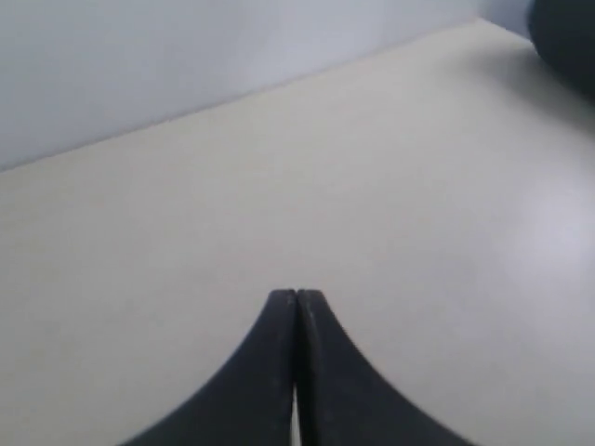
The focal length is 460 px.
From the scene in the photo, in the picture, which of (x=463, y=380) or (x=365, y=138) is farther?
(x=365, y=138)

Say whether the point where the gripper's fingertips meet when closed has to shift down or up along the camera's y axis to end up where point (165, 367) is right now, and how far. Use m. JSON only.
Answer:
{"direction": "down", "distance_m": 0.113}

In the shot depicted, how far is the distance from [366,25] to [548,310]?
1.701ft

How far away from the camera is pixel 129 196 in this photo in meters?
0.553

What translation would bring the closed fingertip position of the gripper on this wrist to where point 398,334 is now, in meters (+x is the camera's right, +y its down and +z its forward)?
(0.096, 0.095, 0.318)

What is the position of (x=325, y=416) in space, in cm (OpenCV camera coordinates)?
(0.4, 3.0, 6.5)

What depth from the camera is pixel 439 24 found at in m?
0.871

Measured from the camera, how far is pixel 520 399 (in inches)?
15.76

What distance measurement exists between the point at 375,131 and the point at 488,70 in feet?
0.960

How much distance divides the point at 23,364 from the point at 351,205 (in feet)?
1.212

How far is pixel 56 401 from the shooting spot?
0.378 metres

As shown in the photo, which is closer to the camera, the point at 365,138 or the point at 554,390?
the point at 554,390

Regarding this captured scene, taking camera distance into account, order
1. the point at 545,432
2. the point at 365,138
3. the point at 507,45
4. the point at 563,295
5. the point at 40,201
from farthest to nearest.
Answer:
the point at 507,45 > the point at 365,138 > the point at 40,201 > the point at 563,295 > the point at 545,432

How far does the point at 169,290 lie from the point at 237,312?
74 millimetres

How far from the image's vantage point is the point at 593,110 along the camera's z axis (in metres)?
0.734

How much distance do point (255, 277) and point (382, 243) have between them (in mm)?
150

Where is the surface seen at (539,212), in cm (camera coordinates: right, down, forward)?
(29.8, 1.2, 56.5)

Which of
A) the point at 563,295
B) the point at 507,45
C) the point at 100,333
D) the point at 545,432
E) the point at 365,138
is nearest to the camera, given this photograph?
the point at 545,432

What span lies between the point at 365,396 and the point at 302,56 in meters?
0.704

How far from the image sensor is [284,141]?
64.5cm

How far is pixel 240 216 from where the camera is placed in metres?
0.538

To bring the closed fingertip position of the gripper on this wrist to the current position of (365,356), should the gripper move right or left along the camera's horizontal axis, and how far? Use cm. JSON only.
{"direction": "right", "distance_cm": 6.2}

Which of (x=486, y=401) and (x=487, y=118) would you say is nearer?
(x=486, y=401)

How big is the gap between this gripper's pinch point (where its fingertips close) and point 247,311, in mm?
340

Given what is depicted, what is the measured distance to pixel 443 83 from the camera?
0.776m

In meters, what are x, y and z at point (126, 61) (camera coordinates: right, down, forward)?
(-0.208, -0.173, 0.568)

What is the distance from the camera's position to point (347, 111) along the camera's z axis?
707 mm
